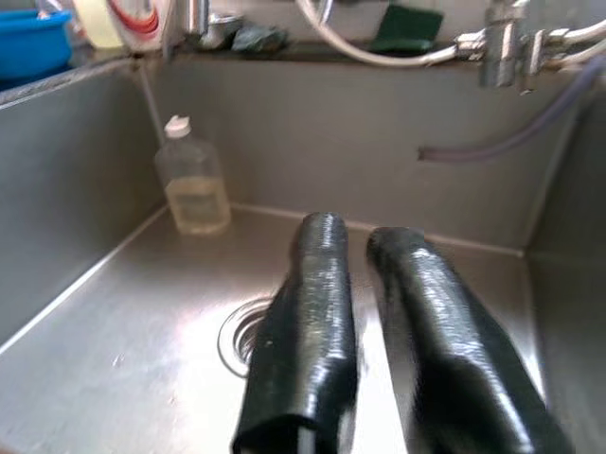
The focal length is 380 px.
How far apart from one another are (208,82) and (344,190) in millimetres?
214

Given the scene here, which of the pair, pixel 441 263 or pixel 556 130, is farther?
pixel 556 130

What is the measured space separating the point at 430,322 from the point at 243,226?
0.494m

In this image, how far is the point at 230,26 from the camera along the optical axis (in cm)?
45.0

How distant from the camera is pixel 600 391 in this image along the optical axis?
0.247 metres

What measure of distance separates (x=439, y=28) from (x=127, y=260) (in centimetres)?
46.7

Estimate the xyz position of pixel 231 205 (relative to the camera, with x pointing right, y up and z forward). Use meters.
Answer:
(-0.108, 0.025, 0.567)

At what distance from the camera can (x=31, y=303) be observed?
419mm

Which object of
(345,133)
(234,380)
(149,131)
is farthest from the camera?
(149,131)

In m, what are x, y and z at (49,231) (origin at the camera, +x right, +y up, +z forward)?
(-0.287, -0.010, 0.425)

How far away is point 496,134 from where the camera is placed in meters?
0.384

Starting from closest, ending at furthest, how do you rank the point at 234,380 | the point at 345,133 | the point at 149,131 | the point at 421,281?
the point at 421,281
the point at 234,380
the point at 345,133
the point at 149,131

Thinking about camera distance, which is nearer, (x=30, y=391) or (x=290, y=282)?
(x=290, y=282)

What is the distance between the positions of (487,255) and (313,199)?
225 mm

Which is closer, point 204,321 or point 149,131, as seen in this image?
point 204,321

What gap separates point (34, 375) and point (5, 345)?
6.2 centimetres

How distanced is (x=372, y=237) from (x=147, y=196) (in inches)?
20.75

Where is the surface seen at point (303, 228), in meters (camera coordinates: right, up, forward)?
(0.000, -0.001, 0.096)

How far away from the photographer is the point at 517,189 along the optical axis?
1.340 feet

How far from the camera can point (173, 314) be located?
0.427 metres

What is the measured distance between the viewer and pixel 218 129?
0.499 m

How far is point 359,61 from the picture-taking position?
393mm

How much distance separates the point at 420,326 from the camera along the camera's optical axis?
62 mm
